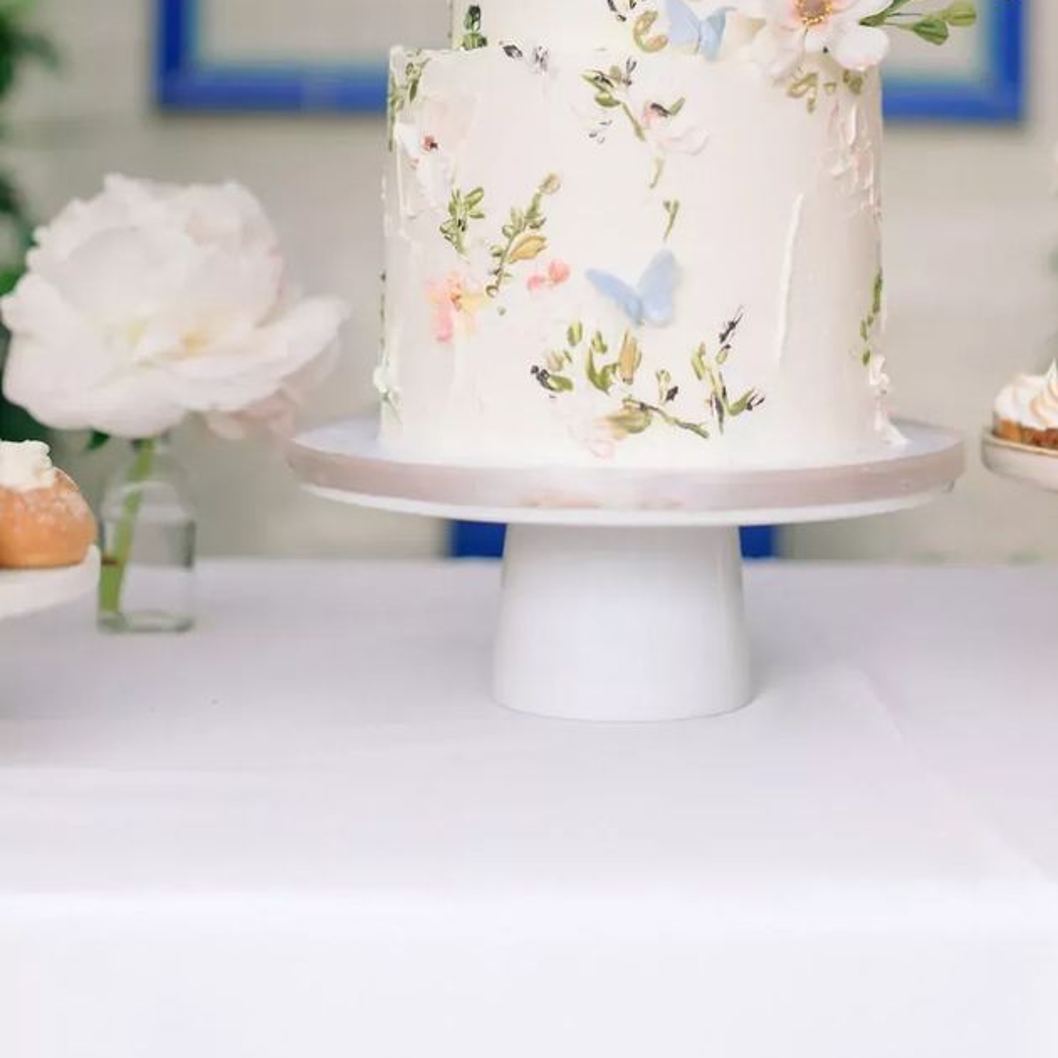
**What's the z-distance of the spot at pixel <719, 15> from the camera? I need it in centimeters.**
Approximately 122 centimeters.

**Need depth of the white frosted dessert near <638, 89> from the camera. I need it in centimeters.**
121 centimeters.

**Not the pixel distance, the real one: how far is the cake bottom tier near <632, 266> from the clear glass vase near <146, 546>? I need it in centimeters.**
About 35 centimeters, straight-line.

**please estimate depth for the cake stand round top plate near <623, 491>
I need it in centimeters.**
Roughly 114 centimeters.

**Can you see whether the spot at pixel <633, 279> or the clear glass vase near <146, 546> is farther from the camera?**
Farther: the clear glass vase near <146, 546>

